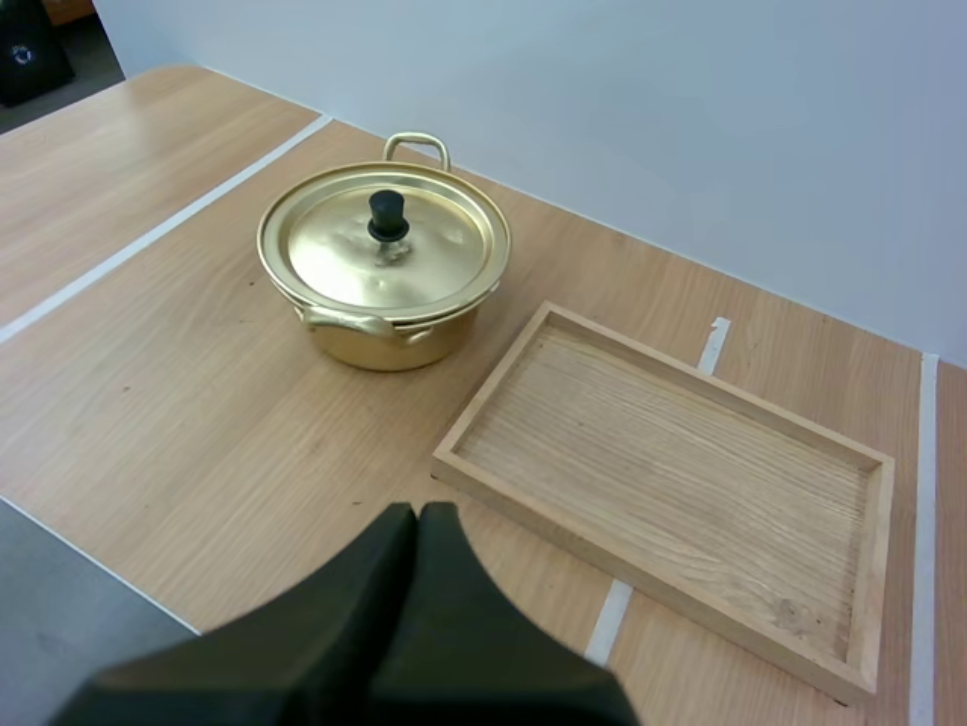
**Question:** For someone behind the camera facing the same way, is the wooden tray @ (x=665, y=456) on their left-hand side?
A: yes
B: no
**Answer:** B

**Question:** Which side of the frame should the arm head for if it wants to avoid the wooden tray @ (x=665, y=456): right or left?
A: right
B: left
**Answer:** B

